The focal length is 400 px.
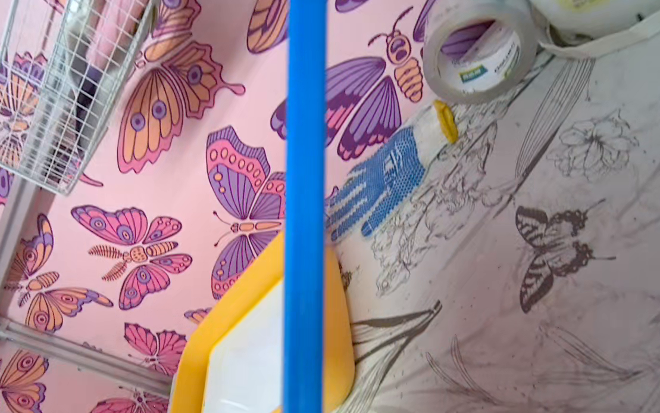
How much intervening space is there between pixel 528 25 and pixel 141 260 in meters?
0.640

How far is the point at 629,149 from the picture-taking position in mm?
319

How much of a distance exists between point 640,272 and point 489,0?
0.248m

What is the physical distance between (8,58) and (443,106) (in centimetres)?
54.0

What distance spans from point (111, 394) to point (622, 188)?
0.929 meters

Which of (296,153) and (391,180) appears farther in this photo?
(391,180)

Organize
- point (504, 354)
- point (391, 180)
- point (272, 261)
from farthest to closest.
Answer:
point (272, 261), point (391, 180), point (504, 354)

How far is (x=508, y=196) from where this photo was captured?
38.2cm

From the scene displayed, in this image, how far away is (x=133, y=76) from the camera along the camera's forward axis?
530 mm

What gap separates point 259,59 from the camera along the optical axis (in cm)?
53.6

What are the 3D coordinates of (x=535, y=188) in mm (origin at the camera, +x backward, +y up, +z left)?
(-364, 12, -174)

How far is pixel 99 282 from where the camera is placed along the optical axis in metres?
0.710

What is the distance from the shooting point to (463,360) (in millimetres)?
331

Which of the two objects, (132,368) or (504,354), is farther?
(132,368)

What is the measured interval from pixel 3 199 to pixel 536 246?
2.397 feet

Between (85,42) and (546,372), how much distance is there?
43.2 cm

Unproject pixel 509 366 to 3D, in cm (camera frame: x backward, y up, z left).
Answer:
(-30.0, -11.2, -13.2)

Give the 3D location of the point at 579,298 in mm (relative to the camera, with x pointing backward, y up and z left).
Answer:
(-290, -61, -172)

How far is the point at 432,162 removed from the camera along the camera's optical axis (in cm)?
49.0

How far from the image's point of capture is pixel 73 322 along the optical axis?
760 millimetres

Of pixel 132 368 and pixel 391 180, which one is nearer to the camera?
pixel 391 180

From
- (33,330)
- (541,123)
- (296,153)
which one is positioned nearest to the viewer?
(296,153)

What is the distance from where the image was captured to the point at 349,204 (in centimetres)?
58.5
